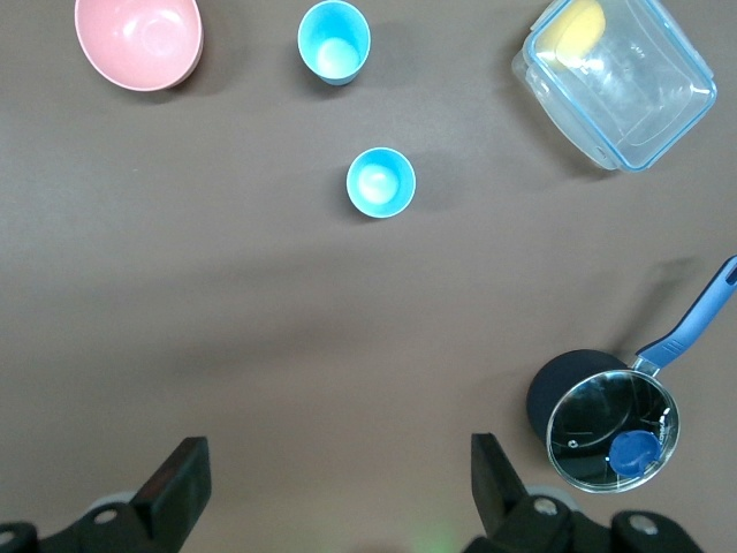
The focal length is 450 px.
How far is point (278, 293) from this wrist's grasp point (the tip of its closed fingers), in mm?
456

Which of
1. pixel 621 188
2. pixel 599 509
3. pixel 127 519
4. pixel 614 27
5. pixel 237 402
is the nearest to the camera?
pixel 127 519

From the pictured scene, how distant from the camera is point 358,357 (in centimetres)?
62.4

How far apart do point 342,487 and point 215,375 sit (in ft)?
0.830

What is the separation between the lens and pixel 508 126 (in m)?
0.564

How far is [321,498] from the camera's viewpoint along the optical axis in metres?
0.667

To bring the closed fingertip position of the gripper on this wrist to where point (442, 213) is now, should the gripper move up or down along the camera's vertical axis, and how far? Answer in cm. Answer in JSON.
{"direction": "up", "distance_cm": 14.4}

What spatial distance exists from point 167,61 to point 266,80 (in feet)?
0.390

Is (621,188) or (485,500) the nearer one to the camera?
(485,500)

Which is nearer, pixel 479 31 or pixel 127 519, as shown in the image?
pixel 127 519

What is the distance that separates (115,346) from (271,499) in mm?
317

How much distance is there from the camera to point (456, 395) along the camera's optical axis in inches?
25.14

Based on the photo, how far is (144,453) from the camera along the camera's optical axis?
0.644 meters

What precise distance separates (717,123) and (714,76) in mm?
58

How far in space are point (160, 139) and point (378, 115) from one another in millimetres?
276

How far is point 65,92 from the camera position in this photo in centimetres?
54.4

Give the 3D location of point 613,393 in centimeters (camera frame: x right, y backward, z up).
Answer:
(29.8, -54.5, -14.2)

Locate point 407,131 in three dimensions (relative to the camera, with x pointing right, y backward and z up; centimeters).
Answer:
(4.5, -56.4, 18.5)

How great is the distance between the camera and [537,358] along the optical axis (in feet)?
2.065

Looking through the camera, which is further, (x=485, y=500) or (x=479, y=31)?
(x=479, y=31)

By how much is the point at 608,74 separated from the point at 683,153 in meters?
0.158

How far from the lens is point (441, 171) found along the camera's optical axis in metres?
0.574

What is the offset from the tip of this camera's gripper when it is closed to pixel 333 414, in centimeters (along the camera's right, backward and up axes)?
(-4.4, -47.6, -13.6)

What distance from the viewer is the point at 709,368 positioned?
2.081 feet

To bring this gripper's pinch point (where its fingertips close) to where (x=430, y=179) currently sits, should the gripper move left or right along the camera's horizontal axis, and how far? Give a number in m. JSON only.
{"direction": "right", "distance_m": 0.087}

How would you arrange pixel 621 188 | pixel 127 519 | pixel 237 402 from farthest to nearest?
1. pixel 237 402
2. pixel 621 188
3. pixel 127 519

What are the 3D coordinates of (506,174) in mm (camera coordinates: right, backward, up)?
(174, -576, 134)
